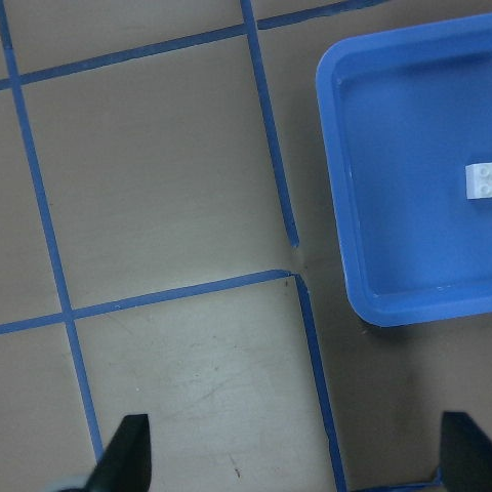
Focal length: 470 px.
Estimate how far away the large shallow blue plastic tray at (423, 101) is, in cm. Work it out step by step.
True span: about 26.2 cm
Edge pixels: (447, 22), (490, 310)
Apparent span = sqrt((490 - 447)^2 + (310 - 22)^2) = 291 px
Distance = focal length * true span / apparent span = 470 * 26.2 / 291 = 42.3 cm
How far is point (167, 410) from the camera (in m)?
0.487
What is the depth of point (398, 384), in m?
0.475
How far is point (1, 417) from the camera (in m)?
0.495
